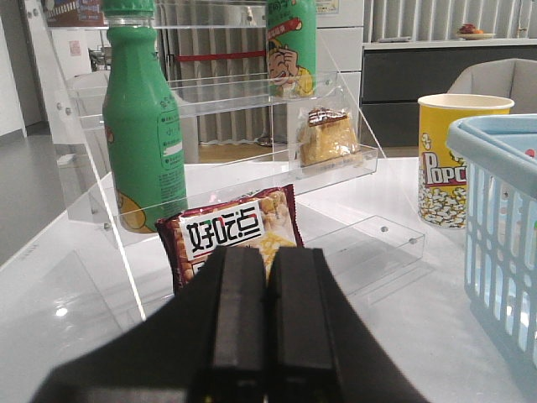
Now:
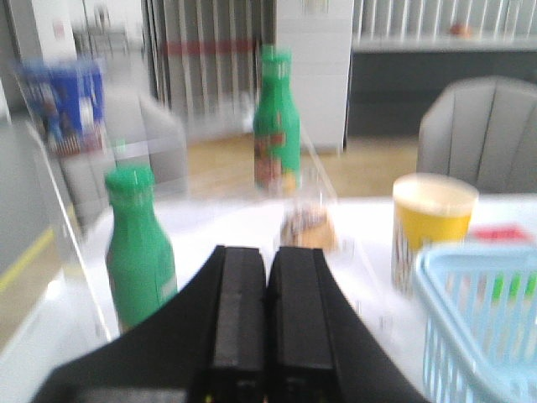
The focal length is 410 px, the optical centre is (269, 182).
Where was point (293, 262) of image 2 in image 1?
on the gripper
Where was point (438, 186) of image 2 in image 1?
[468, 96]
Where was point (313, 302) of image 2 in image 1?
on the gripper
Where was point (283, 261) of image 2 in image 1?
on the gripper
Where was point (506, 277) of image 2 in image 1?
out of view
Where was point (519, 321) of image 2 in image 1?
out of view
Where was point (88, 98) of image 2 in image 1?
out of view
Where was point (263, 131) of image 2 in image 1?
[275, 14]
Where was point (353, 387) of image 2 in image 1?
on the gripper
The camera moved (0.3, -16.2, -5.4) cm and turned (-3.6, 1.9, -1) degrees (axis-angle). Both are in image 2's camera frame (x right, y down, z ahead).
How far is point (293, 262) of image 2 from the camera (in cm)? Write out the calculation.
In image 1: it moves with the camera, so can't triangulate
Depth by eye ≈ 10.4 cm
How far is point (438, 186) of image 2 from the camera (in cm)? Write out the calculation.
In image 1: (468, 96)
Lens distortion: small
With the camera's turn undone = (468, 96) rotated by (3.6, -1.9, 1) degrees = (456, 74)
Shift in y = 74 − 186 = -112 px
Pixels from centre = 74 − 182 = -108 px
Depth = (focal length × move down − pixels from centre × move ahead) / shift = (410 × (-16.2) − (-108) × (-5.4)) / (-112) = (-6642 − 583.2) / (-112) = -7225.2 / (-112) = 64.5 cm
